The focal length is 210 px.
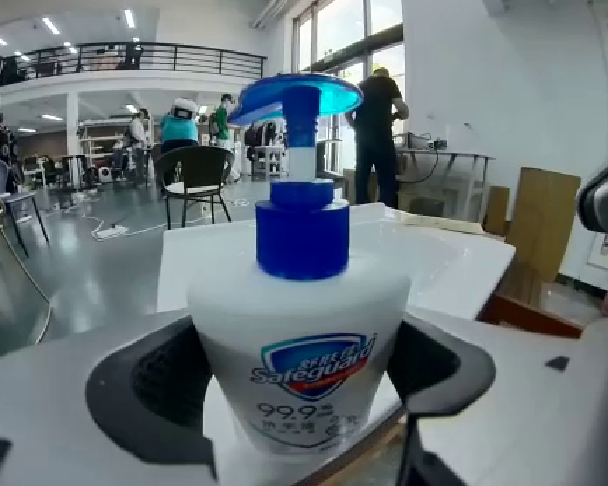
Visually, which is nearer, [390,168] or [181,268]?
[181,268]

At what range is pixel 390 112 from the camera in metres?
1.581

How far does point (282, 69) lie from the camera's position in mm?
4012

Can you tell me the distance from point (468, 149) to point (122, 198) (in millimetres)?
4145

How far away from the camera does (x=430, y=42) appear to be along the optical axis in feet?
5.262

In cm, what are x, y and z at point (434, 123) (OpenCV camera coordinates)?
(157.0, -133.5, 200.8)

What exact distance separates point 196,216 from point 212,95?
475.4 cm

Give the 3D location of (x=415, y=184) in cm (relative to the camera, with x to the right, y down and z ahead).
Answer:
(129.1, -63.9, 221.5)

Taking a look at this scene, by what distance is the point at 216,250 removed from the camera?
0.342 m

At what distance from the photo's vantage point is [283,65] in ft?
12.909

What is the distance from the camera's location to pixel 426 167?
203.3 centimetres

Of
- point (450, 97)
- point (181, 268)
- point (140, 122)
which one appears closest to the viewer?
point (181, 268)

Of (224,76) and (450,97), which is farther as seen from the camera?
(224,76)

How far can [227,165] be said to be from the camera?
1.289 meters

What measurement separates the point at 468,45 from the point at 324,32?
327.4 cm

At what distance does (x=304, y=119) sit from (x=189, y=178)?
1289 millimetres

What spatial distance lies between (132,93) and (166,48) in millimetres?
1436

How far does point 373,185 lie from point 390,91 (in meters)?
1.024

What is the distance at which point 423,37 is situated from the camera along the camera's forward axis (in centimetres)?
162.7

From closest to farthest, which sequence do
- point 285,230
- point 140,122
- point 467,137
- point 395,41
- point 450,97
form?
point 285,230, point 467,137, point 450,97, point 395,41, point 140,122

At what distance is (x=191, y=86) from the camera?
3905 mm

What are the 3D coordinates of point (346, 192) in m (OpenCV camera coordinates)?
(0.546, -0.628, 2.595)

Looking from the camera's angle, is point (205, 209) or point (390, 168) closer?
point (390, 168)
